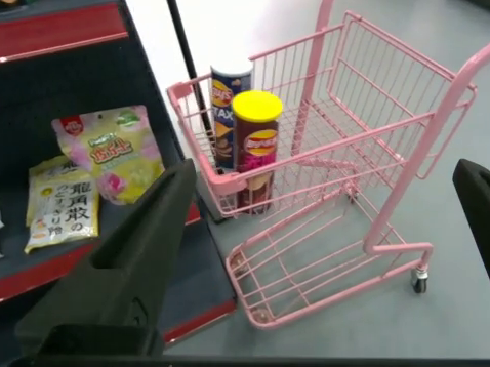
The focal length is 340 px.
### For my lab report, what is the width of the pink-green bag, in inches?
About 6.1 in

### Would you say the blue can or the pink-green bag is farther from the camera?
The pink-green bag

